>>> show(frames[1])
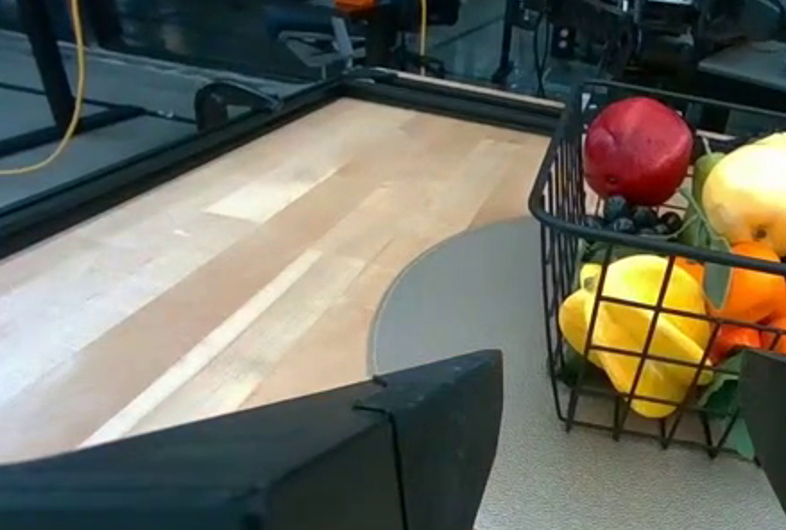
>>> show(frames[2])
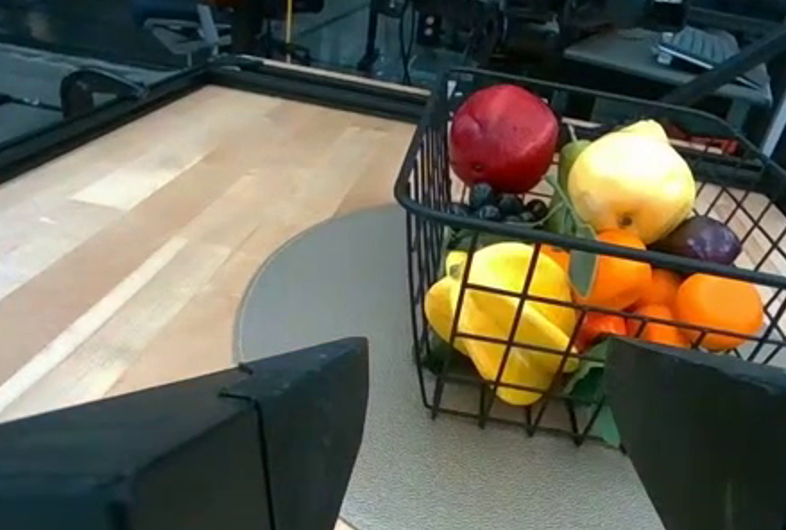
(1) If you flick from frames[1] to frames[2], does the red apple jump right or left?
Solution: Left.
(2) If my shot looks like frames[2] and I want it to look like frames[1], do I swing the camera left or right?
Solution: Left.
